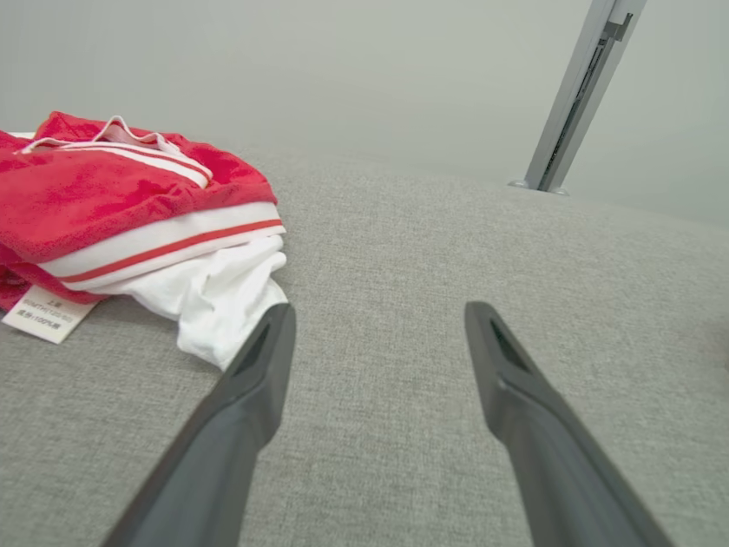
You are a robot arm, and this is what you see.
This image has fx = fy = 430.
> Who is nearer to the camera, the spot at pixel 385,341 or the spot at pixel 328,147? Tell me briefly.
The spot at pixel 385,341 is in front.
> Who is nearer to the camera, the spot at pixel 580,364 or the spot at pixel 495,250? Tell me briefly.
The spot at pixel 580,364 is in front.
> Who is nearer to the camera, the spot at pixel 715,451 or the spot at pixel 660,371? Tell me briefly.
The spot at pixel 715,451 is in front.
> Find the real distance, not the image one, between the spot at pixel 580,364 and the spot at pixel 328,147. Tell me briefly.
About 60.1 centimeters apart.
> Give me the range from the camera to the spot at pixel 145,352. Tell me briefly.
Estimated at 18.1 centimeters.
> I'd like to know the distance between the spot at pixel 145,352 and the spot at pixel 660,371. Tell me briefly.
~23.9 centimeters
> Next, the distance between the spot at pixel 495,250 and the spot at pixel 715,451. Tell me briefly.
It comes to 15.3 centimeters.
